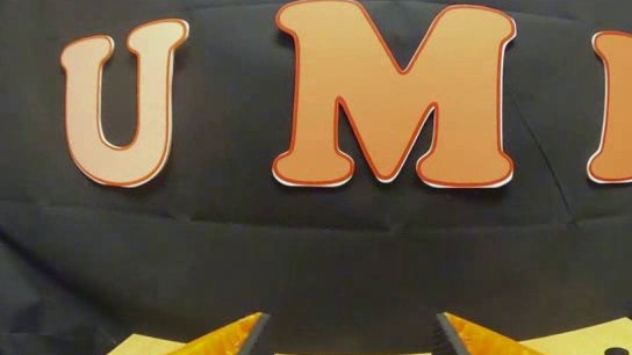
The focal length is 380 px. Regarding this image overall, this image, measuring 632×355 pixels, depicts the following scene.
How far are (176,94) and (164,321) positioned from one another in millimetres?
506

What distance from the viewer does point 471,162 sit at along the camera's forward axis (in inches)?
20.32

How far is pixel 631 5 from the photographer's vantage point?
449 millimetres

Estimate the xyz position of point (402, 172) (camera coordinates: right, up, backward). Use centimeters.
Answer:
(12.7, 0.8, -53.4)

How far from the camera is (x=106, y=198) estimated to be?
629mm

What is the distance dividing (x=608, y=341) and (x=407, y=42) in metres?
0.789

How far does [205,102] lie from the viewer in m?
0.568

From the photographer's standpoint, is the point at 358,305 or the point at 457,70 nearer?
the point at 457,70

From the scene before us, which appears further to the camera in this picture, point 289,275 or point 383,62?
point 289,275

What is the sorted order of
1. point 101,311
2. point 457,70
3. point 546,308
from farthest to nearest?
1. point 101,311
2. point 546,308
3. point 457,70

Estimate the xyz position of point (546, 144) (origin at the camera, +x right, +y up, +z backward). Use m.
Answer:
(0.371, 0.059, -0.516)

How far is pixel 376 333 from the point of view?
24.21 inches

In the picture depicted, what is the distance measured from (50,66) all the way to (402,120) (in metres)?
0.733

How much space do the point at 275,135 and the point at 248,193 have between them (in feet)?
0.372

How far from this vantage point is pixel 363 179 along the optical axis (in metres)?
0.544

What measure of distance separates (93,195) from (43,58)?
1.229ft

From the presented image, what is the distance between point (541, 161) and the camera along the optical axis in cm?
52.7

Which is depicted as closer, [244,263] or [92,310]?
[244,263]

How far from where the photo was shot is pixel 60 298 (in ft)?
2.270

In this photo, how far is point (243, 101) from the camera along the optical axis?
21.94 inches

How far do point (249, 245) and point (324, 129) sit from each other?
24.9cm

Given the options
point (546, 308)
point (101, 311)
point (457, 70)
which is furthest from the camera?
point (101, 311)

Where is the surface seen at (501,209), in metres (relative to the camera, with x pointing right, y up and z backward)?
(0.294, -0.060, -0.539)
